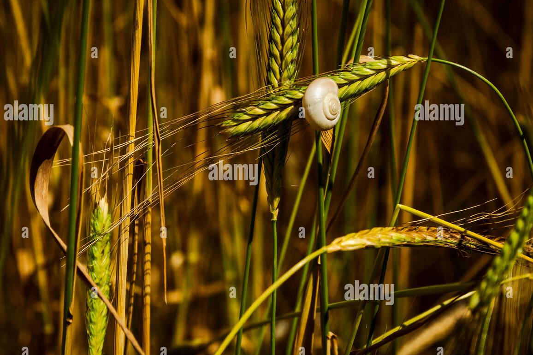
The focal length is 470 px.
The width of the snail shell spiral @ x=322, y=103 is 1.6 cm.
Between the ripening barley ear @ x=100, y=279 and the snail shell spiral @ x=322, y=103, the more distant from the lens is the ripening barley ear.
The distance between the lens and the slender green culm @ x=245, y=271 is 16.1 cm.
